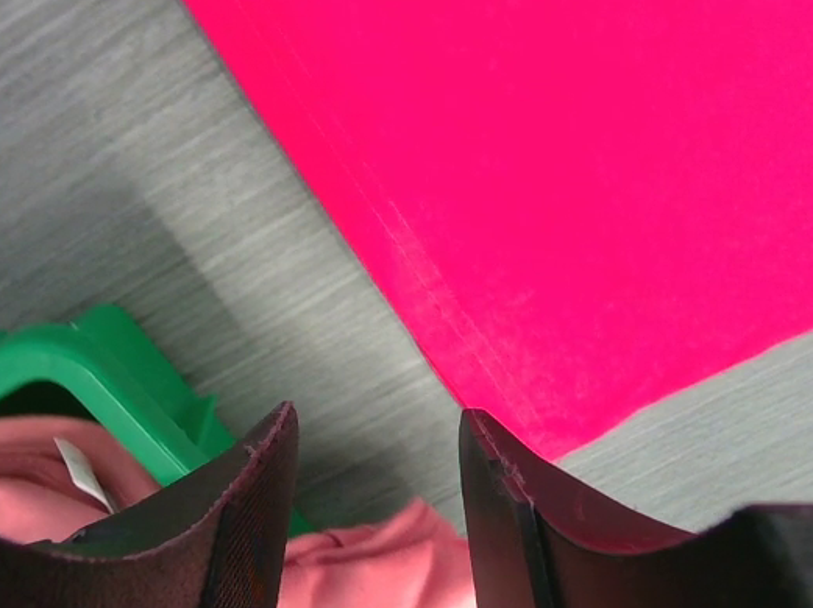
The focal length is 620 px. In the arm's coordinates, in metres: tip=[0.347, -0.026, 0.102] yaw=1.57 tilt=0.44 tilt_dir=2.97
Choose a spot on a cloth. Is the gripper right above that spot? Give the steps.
Cloth: pixel (607, 181)
Going straight down, the gripper lands at: (365, 286)
Error right in the picture ≈ 0.087 m
Error up in the picture ≈ 0.039 m
Picture right, in the arm's axes = (cos(yaw), sin(yaw)) = (cos(1.57), sin(1.57)) = (0.001, 1.000)
Picture up, in the arm's axes = (-sin(yaw), cos(yaw)) = (-1.000, 0.001)
Move = error right × picture right + error up × picture up = 0.087 × (0.001, 1.000) + 0.039 × (-1.000, 0.001) = (-0.039, 0.087) m
Target = tip + move = (0.347, -0.026) + (-0.039, 0.087) = (0.308, 0.061) m
Distance to move = √((-0.039)² + 0.087²) = 0.095 m
Lined up (within 0.02 m)? 0.095 ≥ 0.02, so no
